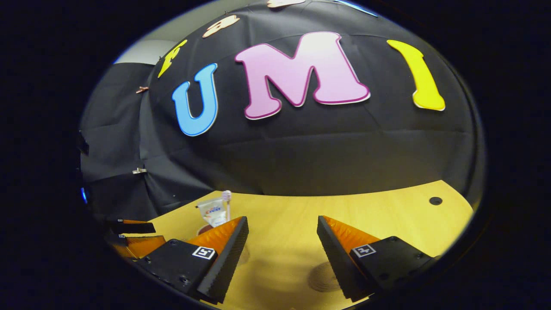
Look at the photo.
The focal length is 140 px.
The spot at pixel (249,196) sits 55.1 cm from the camera.
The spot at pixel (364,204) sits 32.5 cm from the camera.
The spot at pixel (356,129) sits 32.1 cm from the camera.
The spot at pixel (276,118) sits 39.3 cm from the camera.
